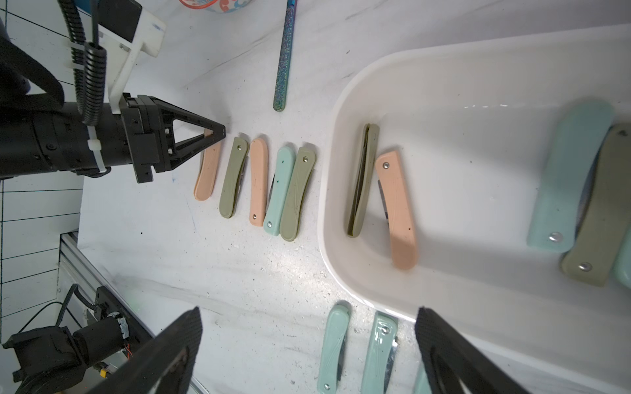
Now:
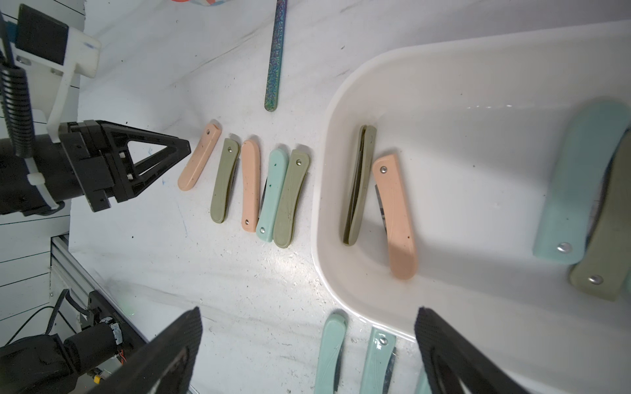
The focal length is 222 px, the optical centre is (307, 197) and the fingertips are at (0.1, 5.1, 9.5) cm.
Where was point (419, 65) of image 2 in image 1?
[422, 67]
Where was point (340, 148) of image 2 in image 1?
[345, 145]
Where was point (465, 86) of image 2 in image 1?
[463, 86]
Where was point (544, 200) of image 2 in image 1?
[536, 193]
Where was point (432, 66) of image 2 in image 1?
[433, 68]
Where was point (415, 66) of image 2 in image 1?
[418, 67]
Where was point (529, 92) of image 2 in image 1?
[521, 92]
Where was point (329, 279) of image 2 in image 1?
[336, 268]
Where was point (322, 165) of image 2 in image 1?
[328, 160]
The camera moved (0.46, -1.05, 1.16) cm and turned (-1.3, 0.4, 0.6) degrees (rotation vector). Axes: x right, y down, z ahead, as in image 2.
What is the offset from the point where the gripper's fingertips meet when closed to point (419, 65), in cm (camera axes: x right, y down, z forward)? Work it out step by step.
Same point in image 1: (422, 67)
Lens distortion: small
Corrected for the turn = (422, 67) rotated by (1.3, -0.4, -0.6) degrees = (420, 59)
Parallax in y = 59 - 65 = -6 px, too small to triangulate
Depth: about 14.0 cm
Right of the camera: about 7.1 cm
Down from the camera: about -7.8 cm
Offset = (right, down, depth) - fingertips = (7.1, -7.8, 14.0) - (0.1, 5.1, 9.5) = (7.0, -12.9, 4.5) cm
If I closed now, would that point be between the fingertips? no
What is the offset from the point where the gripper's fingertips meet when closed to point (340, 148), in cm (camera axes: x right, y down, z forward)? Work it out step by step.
Same point in image 1: (345, 145)
Lens distortion: small
Corrected for the turn = (345, 145) rotated by (1.3, -0.4, -0.6) degrees = (343, 139)
Parallax in y = 139 - 148 = -9 px, too small to triangulate
Depth: about 17.8 cm
Right of the camera: about 2.6 cm
Down from the camera: about -3.6 cm
Offset = (right, down, depth) - fingertips = (2.6, -3.6, 17.8) - (0.1, 5.1, 9.5) = (2.5, -8.7, 8.3) cm
If I closed now, would that point be between the fingertips? no
